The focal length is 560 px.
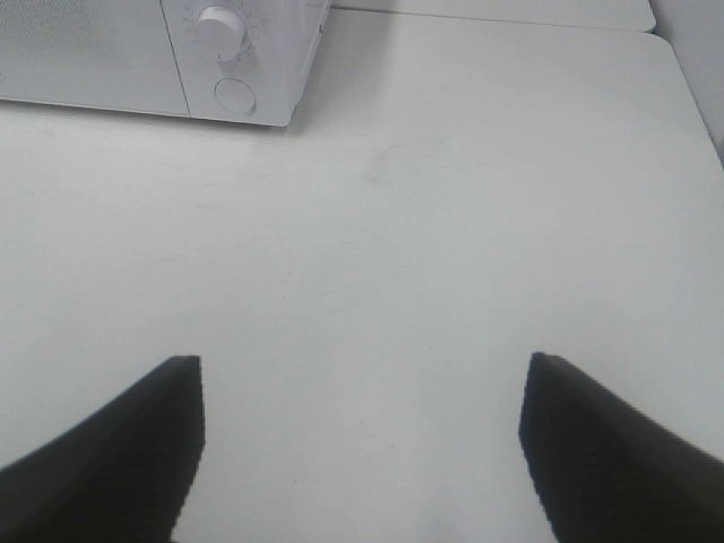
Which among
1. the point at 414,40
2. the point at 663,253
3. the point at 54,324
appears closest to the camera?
the point at 54,324

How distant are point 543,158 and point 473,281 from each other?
0.163 metres

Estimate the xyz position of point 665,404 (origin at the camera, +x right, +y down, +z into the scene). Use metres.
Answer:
(0.199, 0.102, 0.374)

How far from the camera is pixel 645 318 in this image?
1.366 feet

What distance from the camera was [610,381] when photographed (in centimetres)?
38.3

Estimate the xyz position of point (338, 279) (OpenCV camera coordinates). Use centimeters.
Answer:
(-1.8, 2.3, 43.2)

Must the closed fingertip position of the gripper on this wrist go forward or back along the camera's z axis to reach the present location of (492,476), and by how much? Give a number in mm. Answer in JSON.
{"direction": "forward", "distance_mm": 222}

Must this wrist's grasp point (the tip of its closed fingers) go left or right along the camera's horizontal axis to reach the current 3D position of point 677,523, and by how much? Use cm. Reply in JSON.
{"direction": "right", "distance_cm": 3.7}

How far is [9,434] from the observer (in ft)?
1.162

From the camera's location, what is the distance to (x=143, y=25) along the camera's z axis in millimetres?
456

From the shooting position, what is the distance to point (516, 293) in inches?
16.83

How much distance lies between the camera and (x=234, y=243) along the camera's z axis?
45.3cm

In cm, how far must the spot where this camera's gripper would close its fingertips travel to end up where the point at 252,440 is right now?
25.9

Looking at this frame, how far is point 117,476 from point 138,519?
0.042ft

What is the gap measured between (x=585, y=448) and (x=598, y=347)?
335 millimetres

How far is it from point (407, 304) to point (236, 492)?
6.72 inches

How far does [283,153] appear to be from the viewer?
20.53 inches

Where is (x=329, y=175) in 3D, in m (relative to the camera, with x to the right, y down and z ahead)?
(-0.029, -0.066, 0.504)

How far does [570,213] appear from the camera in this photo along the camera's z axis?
482mm

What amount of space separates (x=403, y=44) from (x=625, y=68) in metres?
0.242

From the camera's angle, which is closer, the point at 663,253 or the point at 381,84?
the point at 663,253

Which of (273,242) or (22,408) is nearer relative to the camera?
(22,408)

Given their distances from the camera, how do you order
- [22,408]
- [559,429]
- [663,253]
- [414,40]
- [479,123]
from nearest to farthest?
[559,429] < [22,408] < [663,253] < [479,123] < [414,40]

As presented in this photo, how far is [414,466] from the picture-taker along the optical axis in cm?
34.6

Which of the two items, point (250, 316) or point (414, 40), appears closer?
point (250, 316)

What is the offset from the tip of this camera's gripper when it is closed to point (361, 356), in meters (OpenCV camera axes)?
(-0.001, 0.043, 0.271)

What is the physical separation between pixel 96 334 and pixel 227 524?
165 mm
